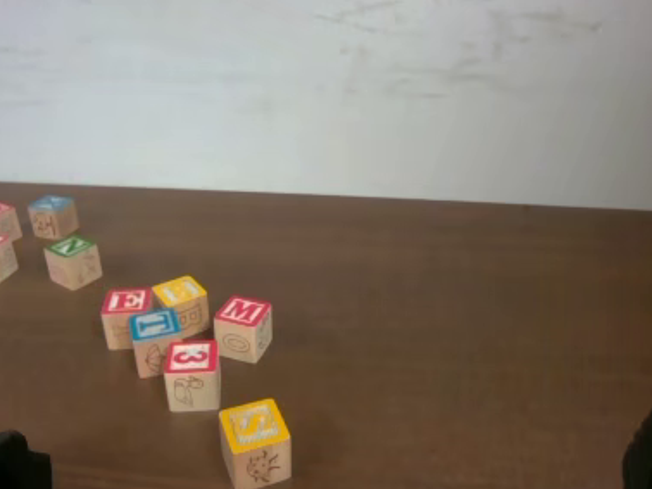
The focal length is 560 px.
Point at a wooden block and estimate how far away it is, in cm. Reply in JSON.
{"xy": [245, 315], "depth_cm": 37.4}
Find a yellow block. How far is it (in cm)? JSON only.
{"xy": [252, 424], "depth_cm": 28.9}
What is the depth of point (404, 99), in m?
0.576
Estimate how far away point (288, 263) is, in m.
0.497
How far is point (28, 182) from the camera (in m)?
0.650
